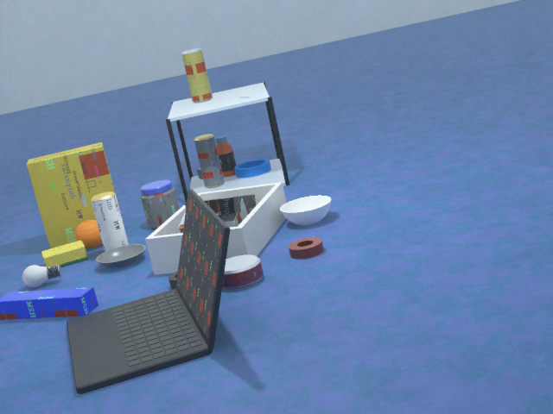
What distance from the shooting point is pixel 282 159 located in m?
2.179

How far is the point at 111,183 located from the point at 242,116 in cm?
138.5

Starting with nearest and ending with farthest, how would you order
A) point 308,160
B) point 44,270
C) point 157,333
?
point 157,333 → point 44,270 → point 308,160

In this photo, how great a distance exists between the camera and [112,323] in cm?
149.4

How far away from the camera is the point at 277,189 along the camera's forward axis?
1.892 meters

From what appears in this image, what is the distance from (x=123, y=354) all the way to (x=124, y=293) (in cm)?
32.1

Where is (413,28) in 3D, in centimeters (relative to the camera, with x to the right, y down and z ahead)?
(78.7, -102.5, 509.2)

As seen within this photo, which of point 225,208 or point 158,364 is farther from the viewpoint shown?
point 225,208

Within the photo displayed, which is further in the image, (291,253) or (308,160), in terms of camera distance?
(308,160)

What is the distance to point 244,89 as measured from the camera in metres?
2.373

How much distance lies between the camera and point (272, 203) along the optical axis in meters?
1.848

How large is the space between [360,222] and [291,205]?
0.178 meters

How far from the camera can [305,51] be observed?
16.811 ft

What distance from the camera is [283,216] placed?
1911 millimetres

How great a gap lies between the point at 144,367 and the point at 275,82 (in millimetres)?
2924

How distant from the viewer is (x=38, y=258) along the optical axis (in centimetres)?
202.4

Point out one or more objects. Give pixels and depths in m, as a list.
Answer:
- bulb [40, 274]: 1.796 m

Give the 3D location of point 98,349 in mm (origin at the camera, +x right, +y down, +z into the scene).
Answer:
(-281, 225, 1393)
